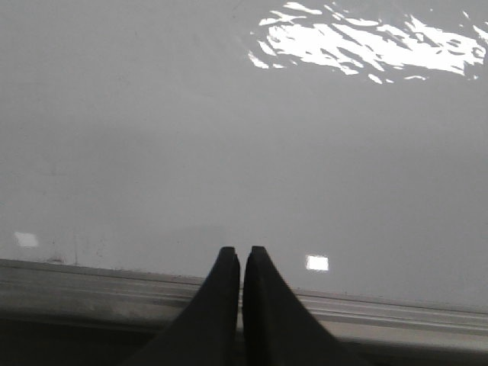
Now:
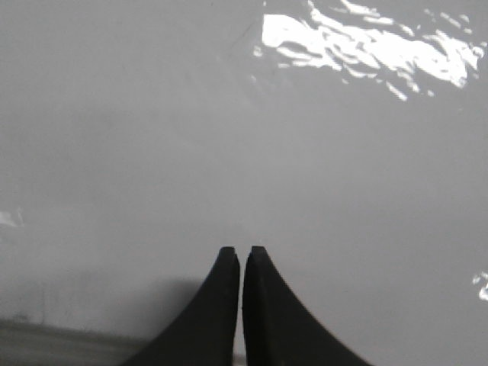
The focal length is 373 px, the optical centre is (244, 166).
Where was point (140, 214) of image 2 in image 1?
[160, 161]
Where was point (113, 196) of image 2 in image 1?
[134, 145]
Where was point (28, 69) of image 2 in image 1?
[51, 34]
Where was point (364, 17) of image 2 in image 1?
out of view
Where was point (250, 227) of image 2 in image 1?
[264, 168]
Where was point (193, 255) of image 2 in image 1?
[212, 197]
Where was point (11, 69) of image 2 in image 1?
[36, 35]
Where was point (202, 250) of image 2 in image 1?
[220, 191]
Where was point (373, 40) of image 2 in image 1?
out of view
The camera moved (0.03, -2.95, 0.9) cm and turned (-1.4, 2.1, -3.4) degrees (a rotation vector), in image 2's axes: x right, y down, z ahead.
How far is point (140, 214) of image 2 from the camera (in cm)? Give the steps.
Match in image 1: (160, 161)
Lens distortion: small
Without the rotation = (160, 161) rotated by (1.4, -2.1, 3.4) degrees = (146, 146)
Parallax in y = 146 - 214 = -68 px
Pixels from centre = 146 - 166 = -20 px
Depth = (focal length × move down - pixels from centre × move ahead) / parallax = (373 × (-2.95) - (-20) × 0.9) / (-68) = (-1100.35 - (-18)) / (-68) = -1082.35 / (-68) = 15.9 cm
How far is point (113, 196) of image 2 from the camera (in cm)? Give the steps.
Match in image 1: (134, 145)
Lens distortion: small
Without the rotation = (134, 145) rotated by (1.4, -2.1, 3.4) degrees = (120, 129)
Parallax in y = 129 - 196 = -67 px
Pixels from centre = 129 - 166 = -37 px
Depth = (focal length × move down - pixels from centre × move ahead) / parallax = (373 × (-2.95) - (-37) × 0.9) / (-67) = (-1100.35 - (-33.3)) / (-67) = -1067.05 / (-67) = 15.9 cm
